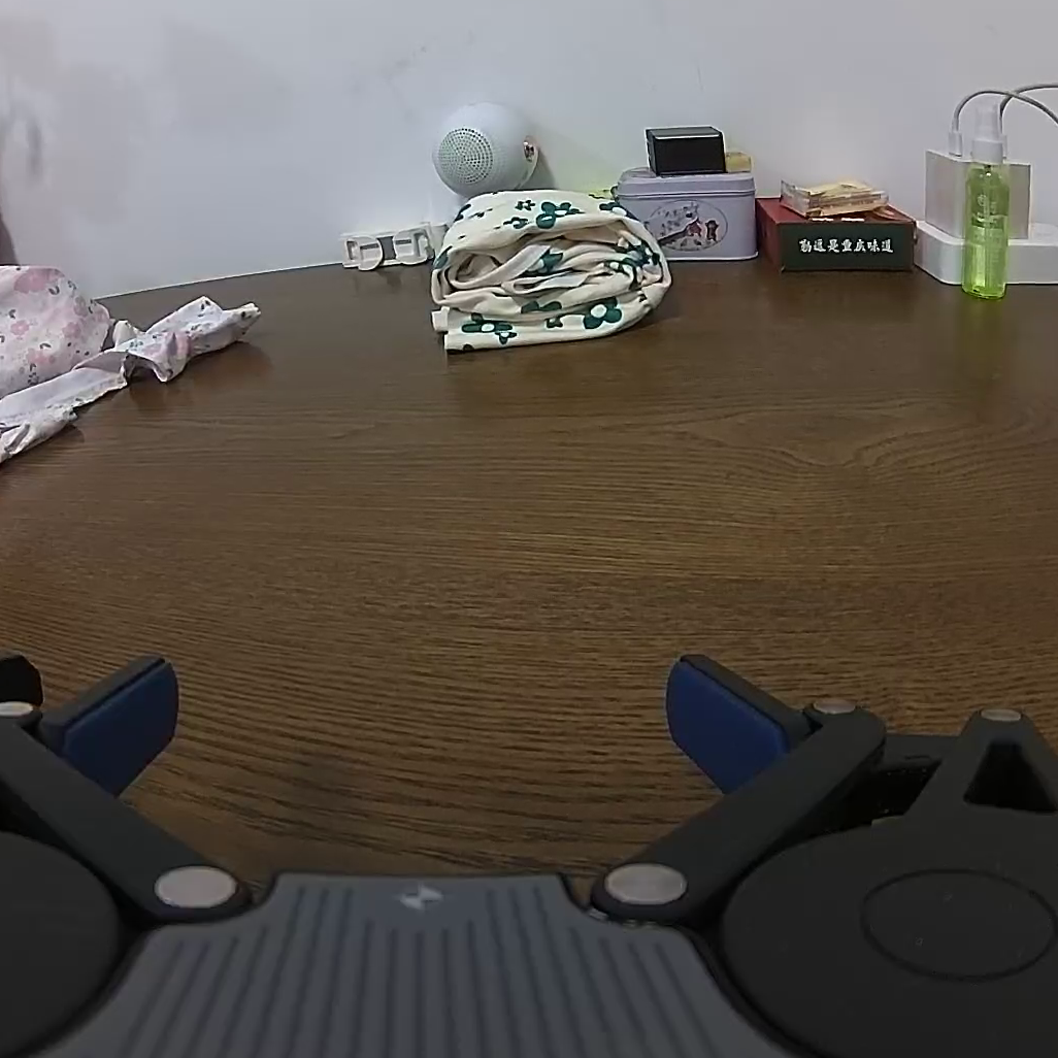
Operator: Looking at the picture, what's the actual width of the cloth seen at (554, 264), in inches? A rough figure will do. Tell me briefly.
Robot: About 5 in.
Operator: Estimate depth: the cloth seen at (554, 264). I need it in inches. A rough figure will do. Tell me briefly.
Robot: Roughly 17 in.
